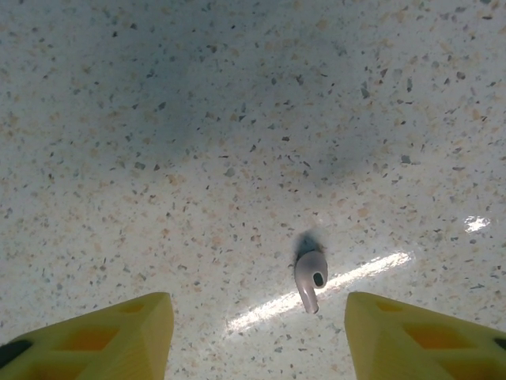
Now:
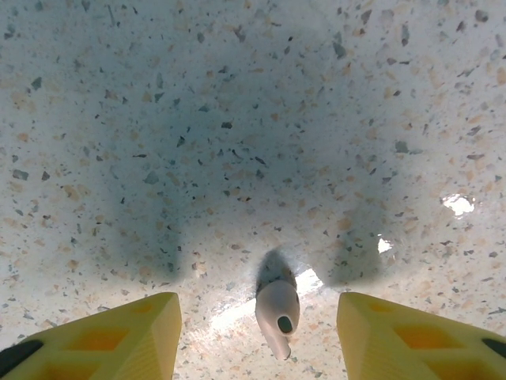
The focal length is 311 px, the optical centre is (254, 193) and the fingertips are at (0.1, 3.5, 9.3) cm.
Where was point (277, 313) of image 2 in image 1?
[313, 270]
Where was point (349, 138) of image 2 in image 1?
[369, 152]
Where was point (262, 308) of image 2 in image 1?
[300, 269]
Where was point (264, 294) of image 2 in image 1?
[302, 260]
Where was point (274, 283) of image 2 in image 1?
[310, 252]
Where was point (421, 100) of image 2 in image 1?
[420, 128]
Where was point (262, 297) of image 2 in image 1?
[300, 262]
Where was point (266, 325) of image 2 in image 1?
[302, 283]
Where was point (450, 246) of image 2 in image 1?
[440, 233]
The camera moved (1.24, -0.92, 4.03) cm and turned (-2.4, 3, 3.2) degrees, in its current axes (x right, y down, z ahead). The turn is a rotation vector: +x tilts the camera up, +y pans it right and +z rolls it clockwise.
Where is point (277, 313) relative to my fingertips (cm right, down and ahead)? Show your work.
Same point in image 1: (313, 270)
Lens distortion: small
Corrected for the turn = (313, 270) rotated by (2.4, -3, -3.2) degrees = (300, 253)
Parallax in y = 253 - 313 = -60 px
Pixels from centre = 253 - 193 = 60 px
Depth = (focal length · move down - pixels from centre · move ahead) / parallax = (311 · (-0.92) - 60 · 4.03) / (-60) = (-286.12 - 241.8) / (-60) = -527.92 / (-60) = 8.8 cm
Right of the camera = (x - centre x) · depth / focal length = (277 - 254) · 8.8 / 311 = 0.7 cm
Down from the camera = (y - centre y) · depth / focal length = (313 - 193) · 8.8 / 311 = 3.4 cm
From the fingertips = (right, down, depth) - fingertips = (0.7, 3.4, 8.8) - (0.1, 3.5, 9.3) = (0.6, -0.1, -0.5) cm
Is that point where the fingertips would close? yes
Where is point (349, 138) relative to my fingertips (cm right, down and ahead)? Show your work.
Same point in image 1: (369, 152)
Lens distortion: small
Corrected for the turn = (369, 152) rotated by (2.4, -3, -3.2) degrees = (349, 134)
Parallax in y = 134 - 138 = -4 px, too small to triangulate
Depth by eye ≈ 8.5 cm
Right of the camera = (x - centre x) · depth / focal length = (349 - 254) · 8.5 / 311 = 2.6 cm
Down from the camera = (y - centre y) · depth / focal length = (138 - 193) · 8.5 / 311 = -1.5 cm
From the fingertips = (right, down, depth) - fingertips = (2.6, -1.5, 8.5) - (0.1, 3.5, 9.3) = (2.5, -5.0, -0.8) cm
Is that point where the fingertips would close? no
